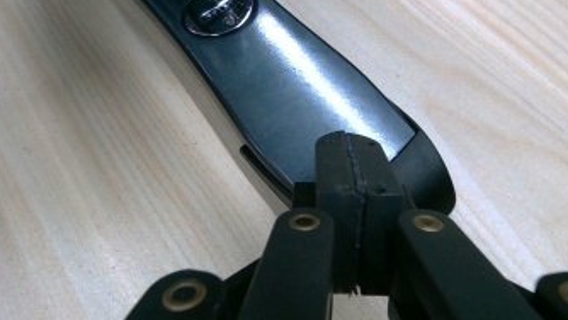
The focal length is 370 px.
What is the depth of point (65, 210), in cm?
12.3
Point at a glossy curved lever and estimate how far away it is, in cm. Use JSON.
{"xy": [293, 94], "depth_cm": 12.6}
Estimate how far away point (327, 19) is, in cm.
15.8
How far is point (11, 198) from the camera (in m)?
0.12
